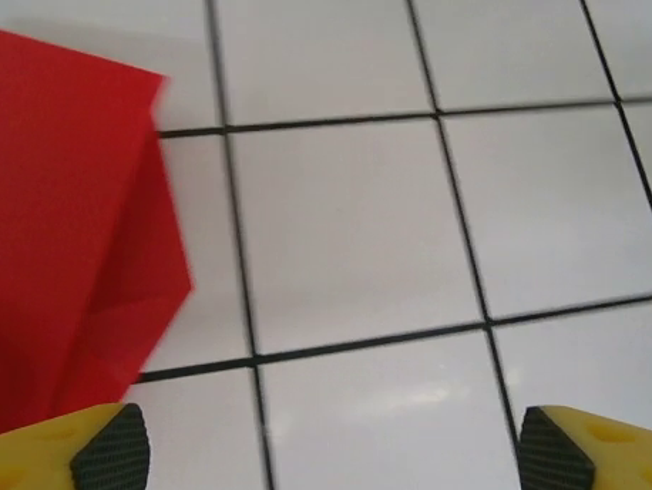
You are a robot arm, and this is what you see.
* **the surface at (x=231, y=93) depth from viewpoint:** 0.25 m
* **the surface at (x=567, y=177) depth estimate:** 0.27 m
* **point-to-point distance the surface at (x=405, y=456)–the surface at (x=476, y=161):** 0.13 m
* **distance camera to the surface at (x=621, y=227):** 0.27 m
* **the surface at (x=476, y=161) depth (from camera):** 0.26 m
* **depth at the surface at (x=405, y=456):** 0.22 m
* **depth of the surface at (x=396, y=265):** 0.24 m
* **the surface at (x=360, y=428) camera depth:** 0.22 m
